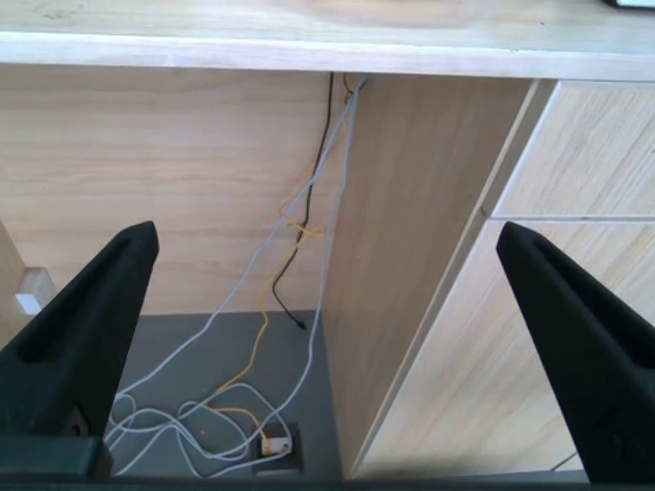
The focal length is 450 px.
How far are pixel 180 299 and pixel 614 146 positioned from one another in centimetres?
110.3

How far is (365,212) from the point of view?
0.83 metres

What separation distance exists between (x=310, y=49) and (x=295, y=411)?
101.7 cm

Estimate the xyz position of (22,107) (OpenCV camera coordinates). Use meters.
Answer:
(-0.564, -0.256, 0.796)

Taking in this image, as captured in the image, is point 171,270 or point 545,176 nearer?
point 545,176

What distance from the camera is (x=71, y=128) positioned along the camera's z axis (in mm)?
840

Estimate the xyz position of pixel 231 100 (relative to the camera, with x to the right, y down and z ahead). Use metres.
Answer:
(-0.182, -0.273, 0.843)

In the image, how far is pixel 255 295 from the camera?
4.152 feet

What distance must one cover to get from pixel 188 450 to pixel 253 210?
1.961 feet

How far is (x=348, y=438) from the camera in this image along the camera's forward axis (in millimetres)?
1001

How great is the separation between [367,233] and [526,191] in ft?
1.33

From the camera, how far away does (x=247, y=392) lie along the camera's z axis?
3.779 ft

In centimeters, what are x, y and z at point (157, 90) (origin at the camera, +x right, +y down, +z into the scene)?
(-31.2, -28.4, 81.1)

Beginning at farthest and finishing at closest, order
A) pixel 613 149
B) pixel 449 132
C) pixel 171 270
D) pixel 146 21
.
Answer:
pixel 171 270 → pixel 449 132 → pixel 613 149 → pixel 146 21

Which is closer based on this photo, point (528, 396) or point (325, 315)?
point (528, 396)

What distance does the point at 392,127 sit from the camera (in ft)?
2.21

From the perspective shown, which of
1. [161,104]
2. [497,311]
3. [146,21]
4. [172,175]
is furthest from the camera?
[172,175]

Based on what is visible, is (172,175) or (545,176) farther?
(172,175)

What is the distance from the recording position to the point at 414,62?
12.13 inches

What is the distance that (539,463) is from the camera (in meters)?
1.00

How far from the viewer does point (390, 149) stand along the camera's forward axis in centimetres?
68.2

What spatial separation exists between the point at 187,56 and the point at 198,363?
3.383 feet

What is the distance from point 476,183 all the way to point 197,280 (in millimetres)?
912
